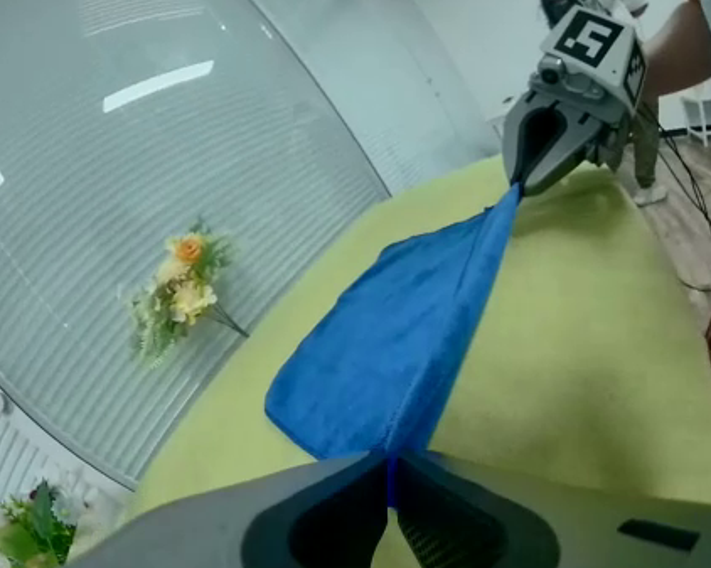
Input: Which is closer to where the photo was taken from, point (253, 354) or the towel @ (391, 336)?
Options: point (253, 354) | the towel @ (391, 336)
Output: the towel @ (391, 336)
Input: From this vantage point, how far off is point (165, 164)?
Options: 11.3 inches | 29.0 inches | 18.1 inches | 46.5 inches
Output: 18.1 inches
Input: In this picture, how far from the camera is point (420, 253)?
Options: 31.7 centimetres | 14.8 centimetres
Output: 31.7 centimetres
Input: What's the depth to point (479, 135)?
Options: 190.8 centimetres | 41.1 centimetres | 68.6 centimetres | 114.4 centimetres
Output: 190.8 centimetres
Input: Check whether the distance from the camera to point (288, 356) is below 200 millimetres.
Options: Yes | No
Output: No
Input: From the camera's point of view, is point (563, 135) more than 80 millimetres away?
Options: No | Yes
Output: Yes
